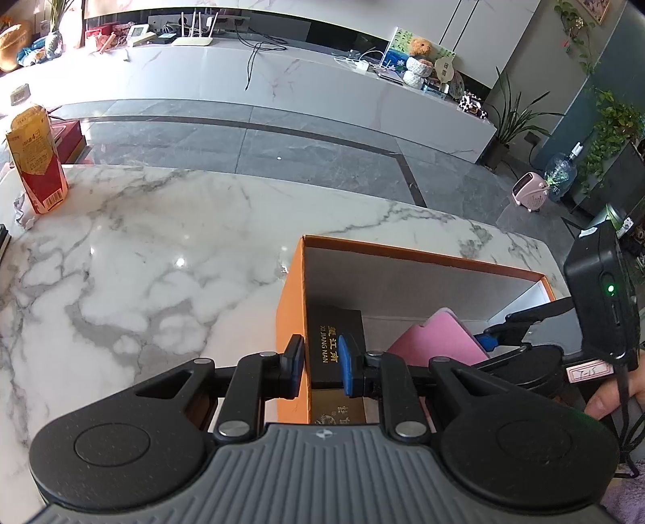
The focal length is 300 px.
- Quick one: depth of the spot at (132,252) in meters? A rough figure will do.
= 0.3
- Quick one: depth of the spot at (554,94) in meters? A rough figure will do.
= 1.4
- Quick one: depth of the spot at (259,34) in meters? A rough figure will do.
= 1.3
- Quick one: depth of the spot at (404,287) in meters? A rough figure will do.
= 0.3
